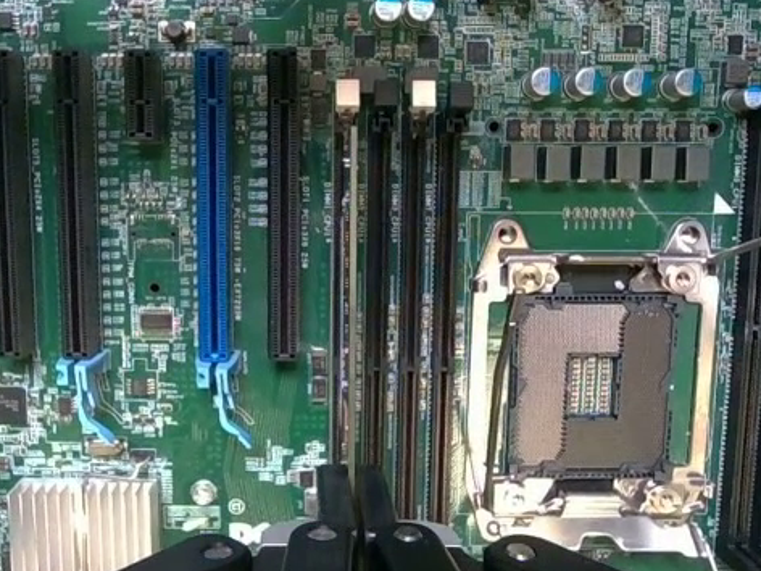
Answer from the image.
Please work out how wide the bare CPU socket is. -> 0.049 m
What's the 3D distance the ram located at (350, 304) to the bare CPU socket located at (590, 386)? -> 0.081 m
